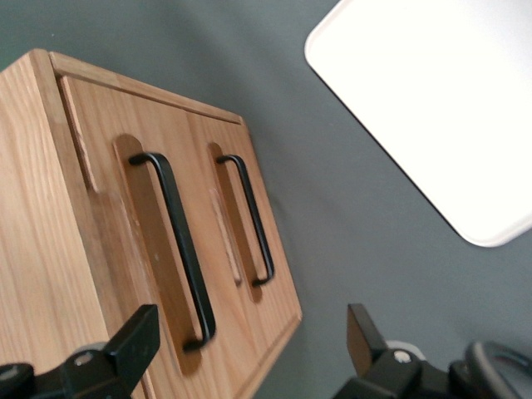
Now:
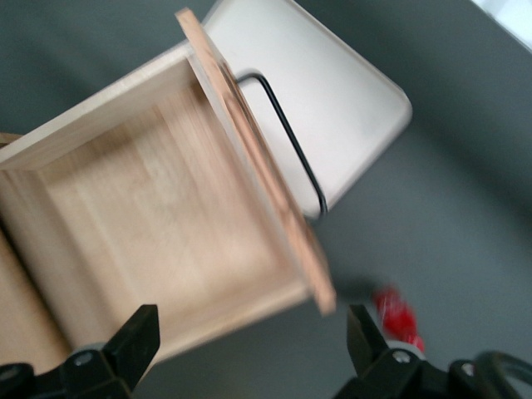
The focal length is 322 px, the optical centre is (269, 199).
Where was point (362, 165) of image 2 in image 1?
out of view
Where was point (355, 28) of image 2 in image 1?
out of view
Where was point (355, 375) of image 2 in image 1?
on the gripper
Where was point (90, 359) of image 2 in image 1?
on the gripper
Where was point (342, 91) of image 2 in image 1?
out of view
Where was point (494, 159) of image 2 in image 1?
out of view
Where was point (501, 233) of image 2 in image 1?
out of view
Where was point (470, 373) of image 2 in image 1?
on the gripper
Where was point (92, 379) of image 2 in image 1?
on the gripper
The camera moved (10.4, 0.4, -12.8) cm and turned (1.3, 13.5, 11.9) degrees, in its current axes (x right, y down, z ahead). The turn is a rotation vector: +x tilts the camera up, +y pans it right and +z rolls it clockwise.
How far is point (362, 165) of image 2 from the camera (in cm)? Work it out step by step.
Match in image 1: out of view, so can't triangulate
Depth by eye ≈ 57.5 cm
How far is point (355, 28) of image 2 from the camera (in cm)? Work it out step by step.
Match in image 1: out of view, so can't triangulate
Depth by eye ≈ 54.5 cm
